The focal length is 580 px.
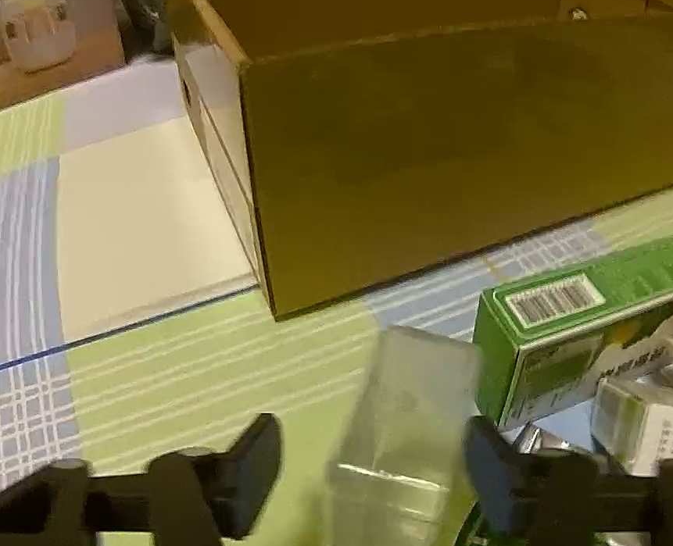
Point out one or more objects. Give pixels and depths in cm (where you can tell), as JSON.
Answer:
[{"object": "clear plastic case", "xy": [402, 437]}, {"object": "checked table", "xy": [19, 257], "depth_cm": 32.1}, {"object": "green box", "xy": [598, 319], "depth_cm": 20.1}, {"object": "open cardboard box", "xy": [465, 124], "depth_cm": 25.4}]

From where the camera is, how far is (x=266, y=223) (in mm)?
237

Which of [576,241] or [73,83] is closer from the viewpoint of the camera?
[576,241]

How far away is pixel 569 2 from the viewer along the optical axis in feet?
1.456

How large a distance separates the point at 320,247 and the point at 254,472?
0.164 m

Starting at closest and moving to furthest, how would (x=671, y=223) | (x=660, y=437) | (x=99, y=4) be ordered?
(x=660, y=437), (x=671, y=223), (x=99, y=4)

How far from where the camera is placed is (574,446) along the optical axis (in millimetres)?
228

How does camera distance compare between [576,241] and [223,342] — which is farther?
[576,241]

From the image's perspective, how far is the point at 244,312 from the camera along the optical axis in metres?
0.291

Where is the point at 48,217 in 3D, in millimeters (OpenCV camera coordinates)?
(-187, -36, 345)

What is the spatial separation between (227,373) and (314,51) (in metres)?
0.148

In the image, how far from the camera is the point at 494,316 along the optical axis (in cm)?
20.7

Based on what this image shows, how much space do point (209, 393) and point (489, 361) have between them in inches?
4.93

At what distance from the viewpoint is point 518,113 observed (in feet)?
0.855

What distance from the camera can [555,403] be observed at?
0.759ft

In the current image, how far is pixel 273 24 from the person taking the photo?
402 millimetres

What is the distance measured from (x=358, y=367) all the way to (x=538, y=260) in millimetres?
123

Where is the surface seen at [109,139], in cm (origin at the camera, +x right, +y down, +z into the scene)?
(-16.9, -9.9, 40.3)
